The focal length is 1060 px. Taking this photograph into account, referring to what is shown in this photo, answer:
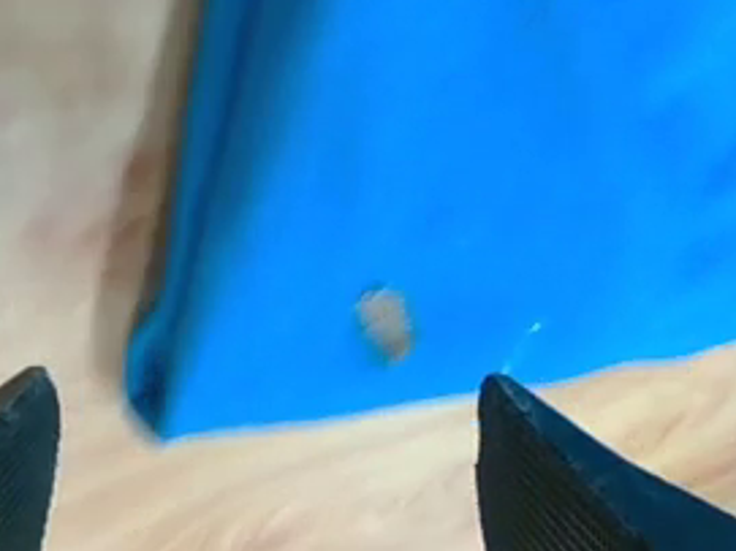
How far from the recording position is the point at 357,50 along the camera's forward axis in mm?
165

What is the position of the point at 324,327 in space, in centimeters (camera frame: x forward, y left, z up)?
(19.6, 0.8, -0.9)

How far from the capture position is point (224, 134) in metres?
0.175

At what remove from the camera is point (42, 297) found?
0.183 metres

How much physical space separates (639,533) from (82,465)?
0.472ft

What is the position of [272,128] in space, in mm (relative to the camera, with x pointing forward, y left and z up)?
(168, 15, 23)

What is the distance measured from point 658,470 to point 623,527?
302 millimetres

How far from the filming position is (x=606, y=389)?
32.6cm

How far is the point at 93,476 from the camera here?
21.4 centimetres

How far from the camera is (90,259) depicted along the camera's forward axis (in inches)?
7.30

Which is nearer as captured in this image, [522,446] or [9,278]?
[522,446]

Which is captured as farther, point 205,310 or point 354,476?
point 354,476

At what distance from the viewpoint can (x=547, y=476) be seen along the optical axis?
112 mm

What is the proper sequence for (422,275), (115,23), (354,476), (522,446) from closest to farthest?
(522,446) → (115,23) → (422,275) → (354,476)

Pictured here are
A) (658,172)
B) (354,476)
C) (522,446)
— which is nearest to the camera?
(522,446)

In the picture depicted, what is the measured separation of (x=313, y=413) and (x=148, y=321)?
3.8cm

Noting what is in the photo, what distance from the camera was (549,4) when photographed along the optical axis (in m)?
0.181

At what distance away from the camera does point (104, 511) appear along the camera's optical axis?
0.726ft

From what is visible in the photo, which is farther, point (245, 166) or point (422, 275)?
point (422, 275)

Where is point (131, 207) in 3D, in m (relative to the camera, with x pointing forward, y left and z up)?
(0.185, 0.042, 0.012)

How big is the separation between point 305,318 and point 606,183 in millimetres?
68

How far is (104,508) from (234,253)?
7.8 centimetres
